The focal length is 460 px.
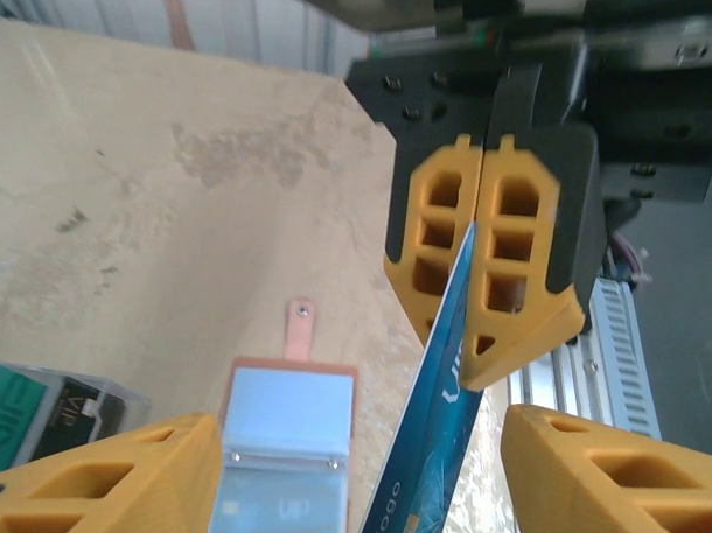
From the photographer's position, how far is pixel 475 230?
119 millimetres

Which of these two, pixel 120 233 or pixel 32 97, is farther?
pixel 32 97

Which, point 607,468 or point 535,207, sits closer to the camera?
point 607,468

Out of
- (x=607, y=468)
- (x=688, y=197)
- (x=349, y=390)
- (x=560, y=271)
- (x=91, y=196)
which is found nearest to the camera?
(x=607, y=468)

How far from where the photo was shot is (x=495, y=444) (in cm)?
36.9

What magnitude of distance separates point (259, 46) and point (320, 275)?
432 millimetres

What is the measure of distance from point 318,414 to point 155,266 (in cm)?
20.8

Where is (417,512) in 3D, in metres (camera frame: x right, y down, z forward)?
(0.014, 0.058, 0.107)

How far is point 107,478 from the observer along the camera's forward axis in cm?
7.2

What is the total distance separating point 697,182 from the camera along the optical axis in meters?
0.13

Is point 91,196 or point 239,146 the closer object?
point 91,196

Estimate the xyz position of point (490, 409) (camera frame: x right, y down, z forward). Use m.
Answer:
(0.114, 0.121, 0.384)

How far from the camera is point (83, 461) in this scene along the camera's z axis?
0.07m

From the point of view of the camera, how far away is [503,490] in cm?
34.9

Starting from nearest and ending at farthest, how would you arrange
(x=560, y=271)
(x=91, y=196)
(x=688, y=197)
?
(x=560, y=271)
(x=688, y=197)
(x=91, y=196)

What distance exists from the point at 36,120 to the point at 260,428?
452 mm

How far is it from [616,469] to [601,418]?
372 millimetres

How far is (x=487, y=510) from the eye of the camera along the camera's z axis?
34.0 cm

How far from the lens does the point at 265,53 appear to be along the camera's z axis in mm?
687

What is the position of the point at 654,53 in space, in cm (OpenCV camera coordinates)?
(7.4, -5.3, 11.1)

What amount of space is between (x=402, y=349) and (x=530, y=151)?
0.31 m

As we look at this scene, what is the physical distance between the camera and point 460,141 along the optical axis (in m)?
0.12

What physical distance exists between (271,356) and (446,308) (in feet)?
0.99
